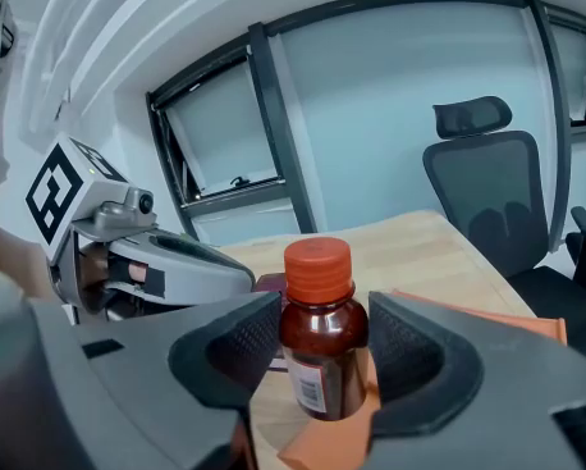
Q1. What's the z-distance of the surface at (247, 236) from the camera? Measure in cm. Roughly is fine.
A1. 134

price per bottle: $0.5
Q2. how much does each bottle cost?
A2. each bottle costs $0.5.

Q3. Are the camera and the office chair @ (489, 178) more than 100 cm apart? Reply YES or NO.
A3. NO

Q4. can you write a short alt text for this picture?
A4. a gripper's dark jaws on either side of a small brown bottle with an orange-red cap, with a table and an office chair behind.

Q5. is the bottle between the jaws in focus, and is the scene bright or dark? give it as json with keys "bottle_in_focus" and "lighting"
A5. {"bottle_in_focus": true, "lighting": "bright"}

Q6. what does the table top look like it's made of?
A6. it looks like it's made of light-coloured wood.

